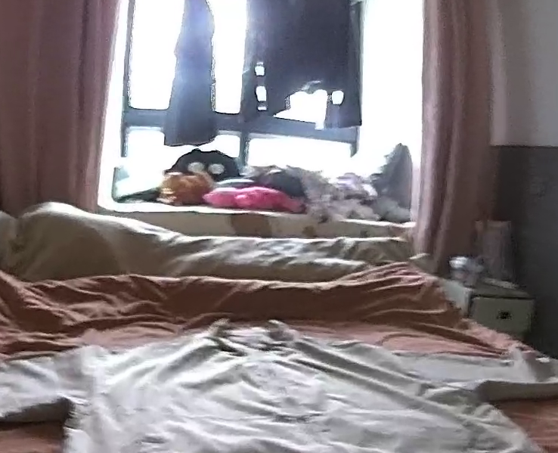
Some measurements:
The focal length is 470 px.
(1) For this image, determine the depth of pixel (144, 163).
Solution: 2.64 meters
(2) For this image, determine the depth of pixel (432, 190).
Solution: 2.15 meters
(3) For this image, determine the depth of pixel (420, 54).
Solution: 2.18 meters
